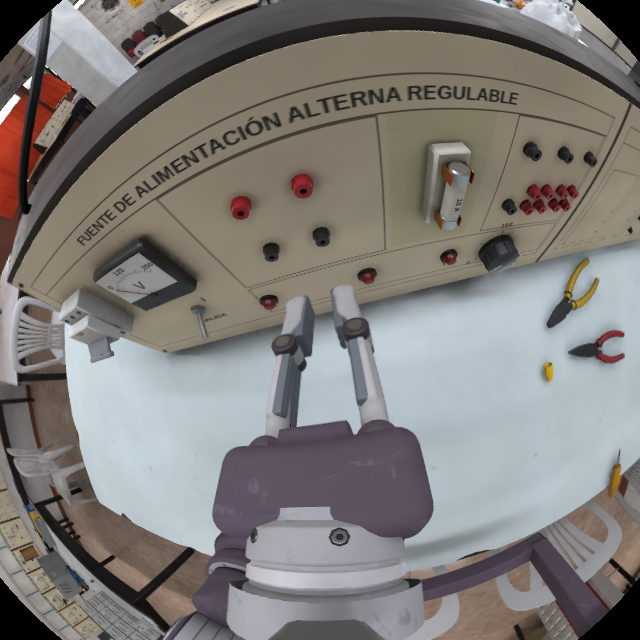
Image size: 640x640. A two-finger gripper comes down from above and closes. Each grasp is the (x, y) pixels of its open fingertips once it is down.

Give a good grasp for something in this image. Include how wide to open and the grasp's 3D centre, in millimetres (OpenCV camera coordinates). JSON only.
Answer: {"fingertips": [[601, 329], [601, 367]], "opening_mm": 66, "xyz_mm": [488, 49, 223]}

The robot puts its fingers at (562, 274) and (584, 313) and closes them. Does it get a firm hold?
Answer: Yes

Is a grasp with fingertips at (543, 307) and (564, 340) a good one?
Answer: No

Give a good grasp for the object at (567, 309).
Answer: [[563, 275], [581, 313]]

